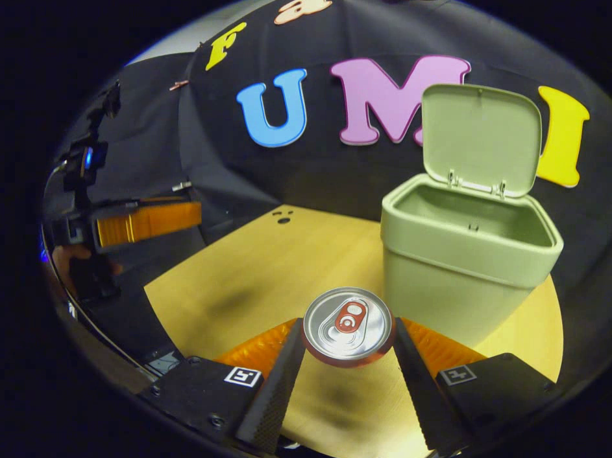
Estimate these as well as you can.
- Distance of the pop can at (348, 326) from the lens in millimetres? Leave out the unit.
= 111
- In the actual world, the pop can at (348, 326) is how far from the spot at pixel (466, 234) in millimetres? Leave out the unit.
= 138
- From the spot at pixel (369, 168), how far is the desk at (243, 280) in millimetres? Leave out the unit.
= 506
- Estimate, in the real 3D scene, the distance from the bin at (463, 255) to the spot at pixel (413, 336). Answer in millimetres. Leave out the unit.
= 111
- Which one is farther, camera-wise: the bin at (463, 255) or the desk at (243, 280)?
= desk
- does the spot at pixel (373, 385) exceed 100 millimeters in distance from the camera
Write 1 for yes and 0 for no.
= 1
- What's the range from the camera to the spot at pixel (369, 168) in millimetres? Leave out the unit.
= 571
